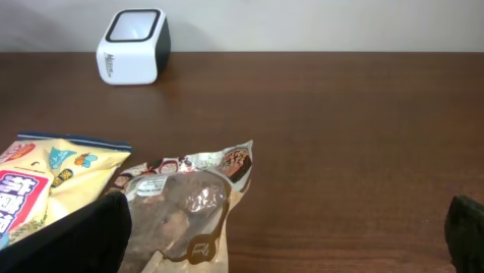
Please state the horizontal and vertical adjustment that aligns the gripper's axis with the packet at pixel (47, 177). Go 21.2 centimetres left and 11.9 centimetres down.
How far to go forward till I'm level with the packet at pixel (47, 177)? About 15.6 centimetres along the axis.
